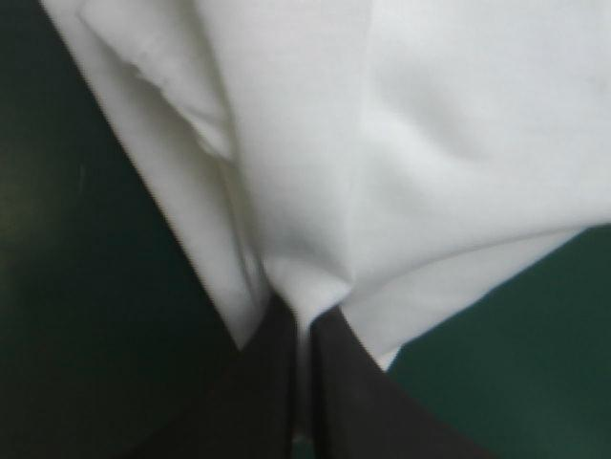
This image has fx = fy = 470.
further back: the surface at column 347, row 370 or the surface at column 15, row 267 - The surface at column 15, row 267
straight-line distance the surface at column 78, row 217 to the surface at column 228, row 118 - 1.6 inches
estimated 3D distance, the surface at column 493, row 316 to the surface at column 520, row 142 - 2.0 inches
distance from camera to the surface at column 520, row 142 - 4.6 inches
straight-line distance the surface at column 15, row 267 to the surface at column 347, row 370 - 3.1 inches
